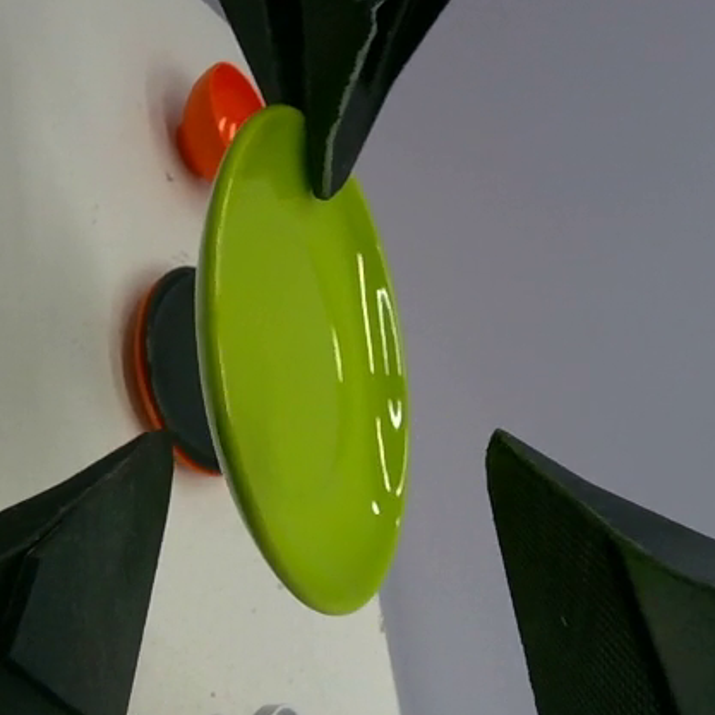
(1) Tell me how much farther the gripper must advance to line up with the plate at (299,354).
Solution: approximately 0.054 m
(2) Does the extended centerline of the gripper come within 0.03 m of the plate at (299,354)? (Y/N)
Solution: N
